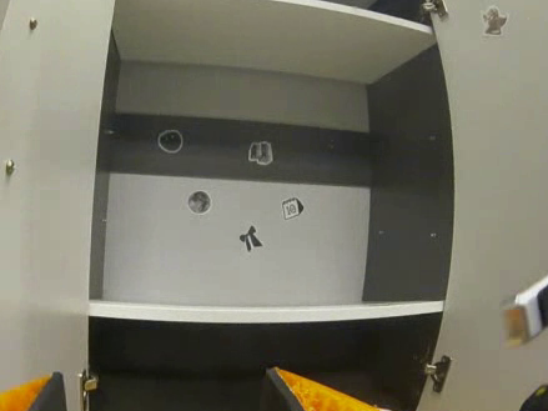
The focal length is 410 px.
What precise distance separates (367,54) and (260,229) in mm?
400

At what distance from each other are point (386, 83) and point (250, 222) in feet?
1.291

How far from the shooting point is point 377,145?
748 millimetres

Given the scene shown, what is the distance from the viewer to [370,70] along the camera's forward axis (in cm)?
70.2

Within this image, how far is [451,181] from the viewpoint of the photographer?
523 millimetres

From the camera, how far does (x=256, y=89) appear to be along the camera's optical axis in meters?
0.709

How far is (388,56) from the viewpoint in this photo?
24.96 inches

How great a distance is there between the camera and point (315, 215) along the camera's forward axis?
0.742m

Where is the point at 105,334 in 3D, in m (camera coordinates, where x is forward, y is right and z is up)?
(0.603, -0.277, -0.253)

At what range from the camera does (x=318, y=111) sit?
742 mm

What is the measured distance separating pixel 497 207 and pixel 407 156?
0.242m

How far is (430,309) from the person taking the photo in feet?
1.587

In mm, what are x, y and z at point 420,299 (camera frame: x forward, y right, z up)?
(565, 228, -156)

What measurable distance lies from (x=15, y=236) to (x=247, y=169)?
1.752ft

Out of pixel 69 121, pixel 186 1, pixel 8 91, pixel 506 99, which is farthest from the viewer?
pixel 186 1

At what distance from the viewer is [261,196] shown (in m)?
0.714

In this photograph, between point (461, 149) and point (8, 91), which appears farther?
point (461, 149)

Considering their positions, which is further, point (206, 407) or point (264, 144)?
point (264, 144)

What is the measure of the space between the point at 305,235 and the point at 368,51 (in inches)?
15.25

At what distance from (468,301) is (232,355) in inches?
16.30

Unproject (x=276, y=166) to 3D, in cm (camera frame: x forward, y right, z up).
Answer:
(72.1, 0.6, 7.9)

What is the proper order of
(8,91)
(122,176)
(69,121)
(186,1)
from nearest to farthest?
(8,91), (69,121), (186,1), (122,176)

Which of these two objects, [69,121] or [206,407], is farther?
[206,407]
